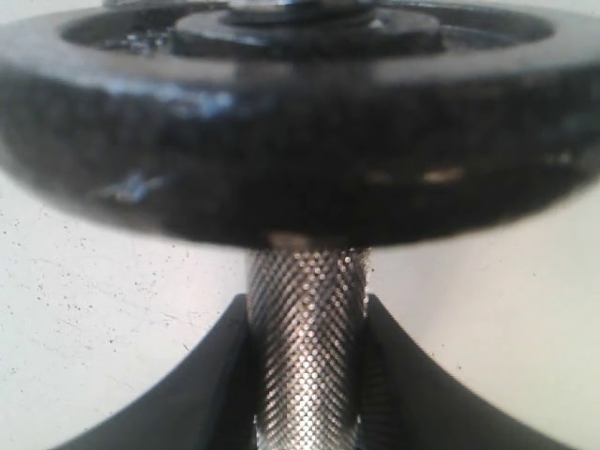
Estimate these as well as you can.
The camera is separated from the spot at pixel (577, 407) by 17.7 cm.
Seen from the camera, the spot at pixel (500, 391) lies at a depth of 17.8 cm.
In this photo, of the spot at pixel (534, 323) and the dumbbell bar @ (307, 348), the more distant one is the spot at pixel (534, 323).
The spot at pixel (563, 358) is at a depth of 17.4 cm.
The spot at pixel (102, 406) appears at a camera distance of 19.0 cm.
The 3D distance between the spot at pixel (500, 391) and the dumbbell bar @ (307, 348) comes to 12.9 cm.
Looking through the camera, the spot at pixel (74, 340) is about 18.5 cm away.
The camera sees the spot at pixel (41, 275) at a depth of 18.1 cm.
